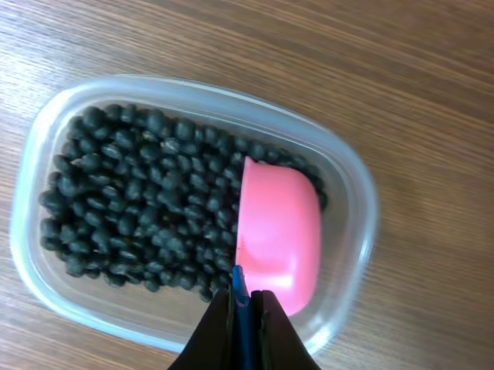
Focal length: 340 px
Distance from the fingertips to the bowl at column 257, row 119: 8 cm.
